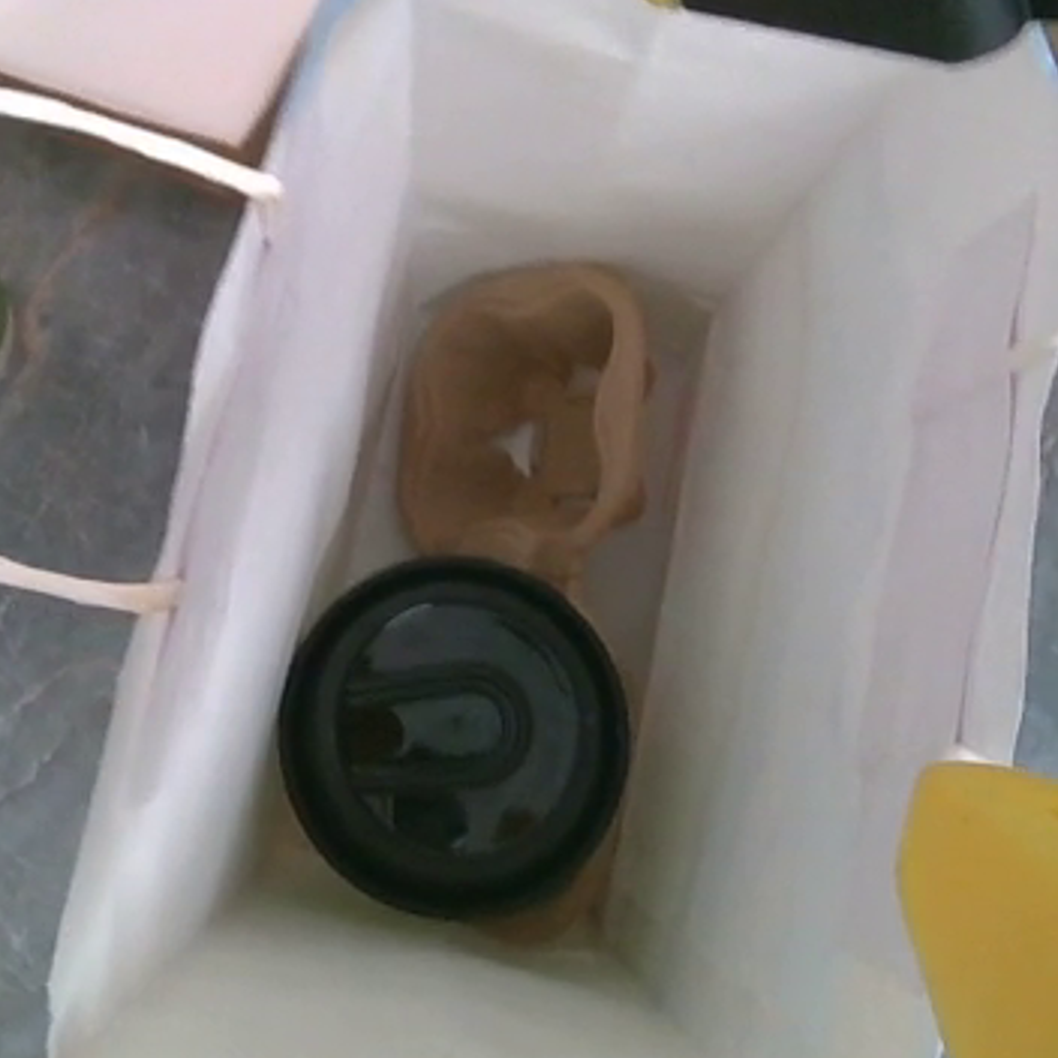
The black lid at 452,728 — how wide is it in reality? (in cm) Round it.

9 centimeters.

